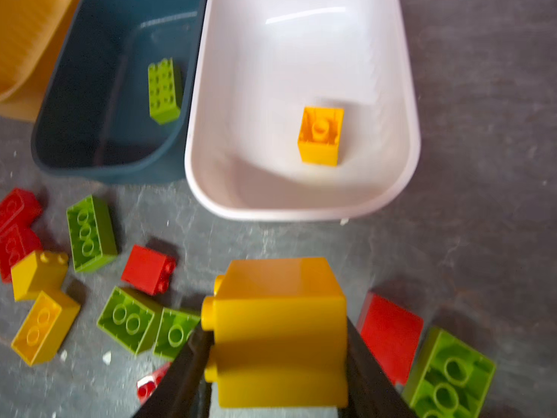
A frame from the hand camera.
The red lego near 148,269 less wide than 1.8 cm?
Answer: No
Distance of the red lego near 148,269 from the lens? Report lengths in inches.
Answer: Roughly 9.1 in
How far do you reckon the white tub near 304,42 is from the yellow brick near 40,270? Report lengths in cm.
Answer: Roughly 34.3 cm
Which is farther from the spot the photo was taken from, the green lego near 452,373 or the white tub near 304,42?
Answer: The white tub
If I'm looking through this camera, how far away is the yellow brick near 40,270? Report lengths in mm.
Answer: Roughly 244 mm
